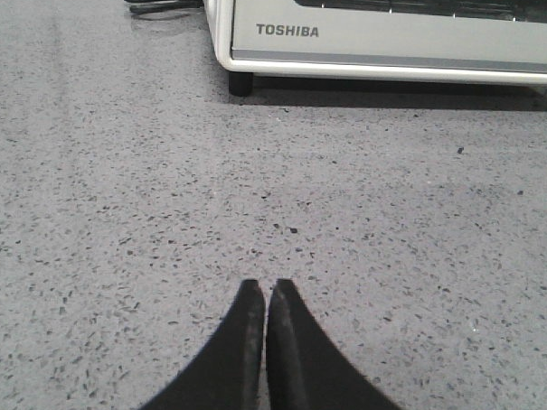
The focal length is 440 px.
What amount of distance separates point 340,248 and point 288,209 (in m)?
0.033

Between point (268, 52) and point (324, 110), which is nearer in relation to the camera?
point (268, 52)

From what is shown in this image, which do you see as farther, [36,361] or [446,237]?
[446,237]

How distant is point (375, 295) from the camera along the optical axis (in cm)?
18.0

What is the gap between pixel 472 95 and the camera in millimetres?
361

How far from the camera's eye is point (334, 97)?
1.090 feet

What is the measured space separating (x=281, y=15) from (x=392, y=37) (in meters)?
0.077

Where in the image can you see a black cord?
[160,0]

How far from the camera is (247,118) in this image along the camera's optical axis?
29.2cm

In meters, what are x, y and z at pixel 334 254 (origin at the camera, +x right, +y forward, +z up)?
(0.027, 0.197, -0.022)

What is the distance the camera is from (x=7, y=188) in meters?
0.212

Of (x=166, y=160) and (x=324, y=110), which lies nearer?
(x=166, y=160)

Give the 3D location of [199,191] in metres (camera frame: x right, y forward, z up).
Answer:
(-0.037, 0.224, 0.007)

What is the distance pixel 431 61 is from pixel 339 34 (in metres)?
0.070

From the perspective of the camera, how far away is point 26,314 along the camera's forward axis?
0.158 m

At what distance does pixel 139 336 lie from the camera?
6.13 inches

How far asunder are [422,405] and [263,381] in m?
0.077

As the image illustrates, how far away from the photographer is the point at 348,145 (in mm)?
275
